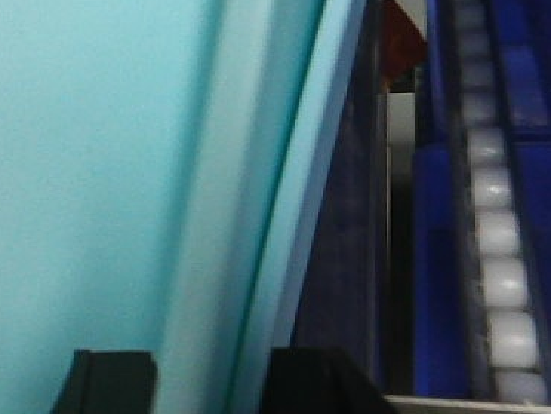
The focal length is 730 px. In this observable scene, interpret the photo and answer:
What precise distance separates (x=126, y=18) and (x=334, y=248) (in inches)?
9.36

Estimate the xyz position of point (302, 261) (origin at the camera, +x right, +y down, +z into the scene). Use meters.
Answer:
(0.005, 0.011, 0.146)

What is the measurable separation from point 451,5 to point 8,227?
516 millimetres

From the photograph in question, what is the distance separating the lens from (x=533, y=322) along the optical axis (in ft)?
1.337

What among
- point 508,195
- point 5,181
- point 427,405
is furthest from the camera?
point 508,195

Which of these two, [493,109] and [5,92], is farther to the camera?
[493,109]

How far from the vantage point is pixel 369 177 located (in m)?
0.424

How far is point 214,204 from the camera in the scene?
0.368ft

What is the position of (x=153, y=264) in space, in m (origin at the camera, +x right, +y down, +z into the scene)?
(-0.028, 0.013, 0.167)

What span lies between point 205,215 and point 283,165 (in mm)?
18

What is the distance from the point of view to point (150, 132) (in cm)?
17.2

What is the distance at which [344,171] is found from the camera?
42.5cm

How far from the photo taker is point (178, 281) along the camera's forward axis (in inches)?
4.45

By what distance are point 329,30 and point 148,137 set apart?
63 millimetres

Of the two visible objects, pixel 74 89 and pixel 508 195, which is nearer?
pixel 74 89

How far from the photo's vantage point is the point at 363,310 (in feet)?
1.231

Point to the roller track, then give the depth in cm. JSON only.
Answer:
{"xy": [499, 254], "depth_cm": 43.8}

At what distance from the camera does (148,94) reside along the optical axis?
0.173 metres
